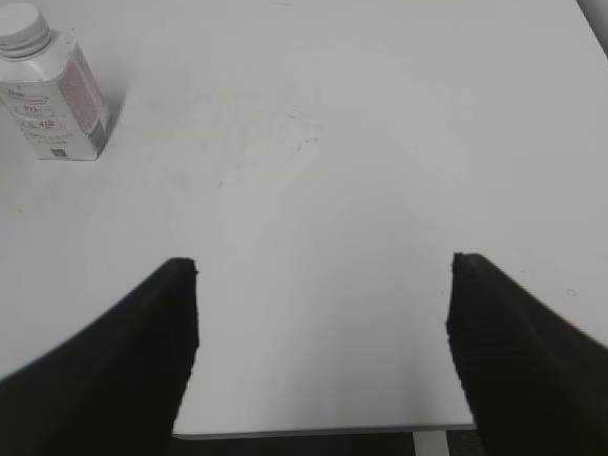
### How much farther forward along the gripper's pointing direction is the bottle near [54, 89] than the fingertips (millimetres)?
284 millimetres.

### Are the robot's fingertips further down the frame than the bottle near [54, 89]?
Yes.

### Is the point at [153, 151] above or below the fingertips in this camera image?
Above.

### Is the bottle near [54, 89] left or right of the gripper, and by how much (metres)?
Left: 0.194 metres.

